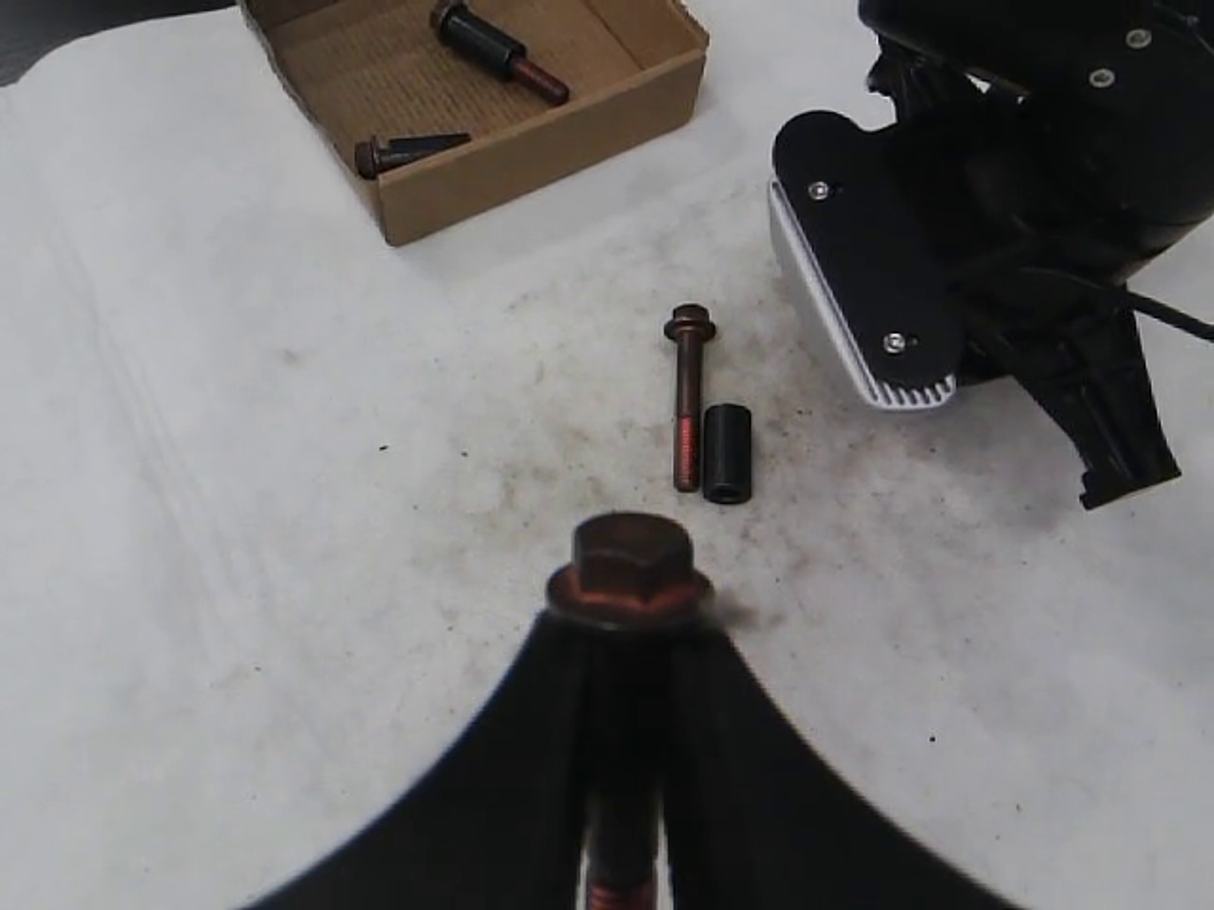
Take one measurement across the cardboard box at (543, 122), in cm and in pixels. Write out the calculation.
Actual span ≈ 16.4 cm
Edges: (315, 122), (685, 122)
Span in pixels = 685 − 315 = 370 px
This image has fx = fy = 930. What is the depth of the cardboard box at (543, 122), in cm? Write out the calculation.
Distance = focal length × actual span ÷ span in pixels = 930 × 16.4 ÷ 370 = 41.2 cm
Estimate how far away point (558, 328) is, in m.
0.372
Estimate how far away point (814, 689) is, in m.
0.311
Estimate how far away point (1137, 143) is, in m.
0.217
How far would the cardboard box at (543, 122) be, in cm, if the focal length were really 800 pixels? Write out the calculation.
Distance = focal length × actual span ÷ span in pixels = 800 × 16.4 ÷ 370 = 35.5 cm
